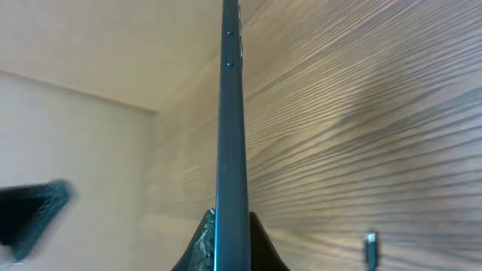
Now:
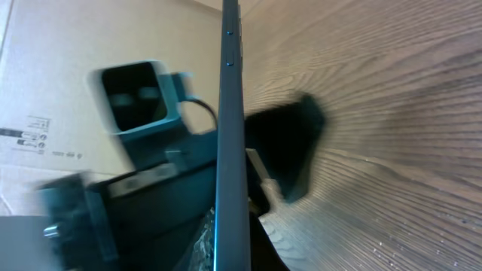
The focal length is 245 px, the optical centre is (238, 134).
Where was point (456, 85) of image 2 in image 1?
[285, 171]
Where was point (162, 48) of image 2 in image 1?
[72, 144]
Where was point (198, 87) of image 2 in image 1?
[113, 178]
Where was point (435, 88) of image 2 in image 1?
[277, 173]
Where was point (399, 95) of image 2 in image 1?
[260, 178]
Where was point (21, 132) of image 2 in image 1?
out of view
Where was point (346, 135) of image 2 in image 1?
hidden
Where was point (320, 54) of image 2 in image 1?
[211, 147]
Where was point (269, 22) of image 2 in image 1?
[174, 118]
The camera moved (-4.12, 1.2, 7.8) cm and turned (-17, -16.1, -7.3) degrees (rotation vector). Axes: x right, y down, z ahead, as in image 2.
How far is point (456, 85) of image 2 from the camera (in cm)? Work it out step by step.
Same point in image 1: (285, 171)
Lens distortion: small
With the camera's turn undone = (285, 171) rotated by (17, 16.1, 7.3) degrees = (362, 108)
Disparity in x = 362 − 456 = -94 px
Pixels from centre = 362 − 238 = 124 px
Depth = (focal length × move right − pixels from centre × move ahead) ÷ disparity = (245 × (-4.12) − 124 × 7.8) ÷ (-94) = (-1009.4 − 967.2) ÷ (-94) = -1976.6 ÷ (-94) = 21.0 cm
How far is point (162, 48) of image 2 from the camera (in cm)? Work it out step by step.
Same point in image 1: (72, 144)
Lens distortion: small
With the camera's turn undone = (72, 144) rotated by (17, 16.1, 7.3) degrees = (158, 58)
Disparity in y = 58 − 48 = 10 px
Pixels from centre = 58 − 134 = -76 px
Depth = (focal length × move down − pixels from centre × move ahead) ÷ disparity = (245 × 1.2 − (-76) × 7.8) ÷ 10 = (294 − (-592.8)) ÷ 10 = 886.8 ÷ 10 = 88.7 cm
